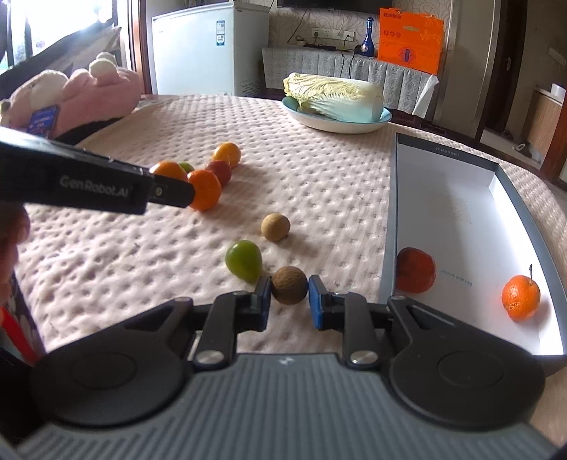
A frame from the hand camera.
If the robot picked up the pear-shaped green fruit seen at (245, 261), it would carry it to the red fruit seen at (415, 269) by moving it to the right in the frame.
For the small brown round fruit seen at (289, 285) to get to the red fruit seen at (415, 269), it must be dragged across the image to the right.
